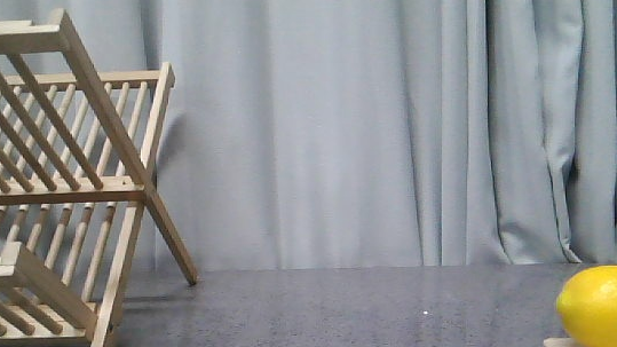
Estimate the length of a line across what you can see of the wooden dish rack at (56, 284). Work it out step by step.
Actual span: about 23.8 cm
Edges: (72, 24), (72, 341)
Apparent span = 341 - 24 = 317 px
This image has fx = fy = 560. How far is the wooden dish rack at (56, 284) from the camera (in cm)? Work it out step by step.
Distance = focal length * actual span / apparent span = 560 * 23.8 / 317 = 42.0 cm
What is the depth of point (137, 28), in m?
0.739
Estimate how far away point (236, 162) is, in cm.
76.3
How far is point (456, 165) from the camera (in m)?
0.737
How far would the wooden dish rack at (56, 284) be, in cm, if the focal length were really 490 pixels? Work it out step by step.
Distance = focal length * actual span / apparent span = 490 * 23.8 / 317 = 36.8 cm
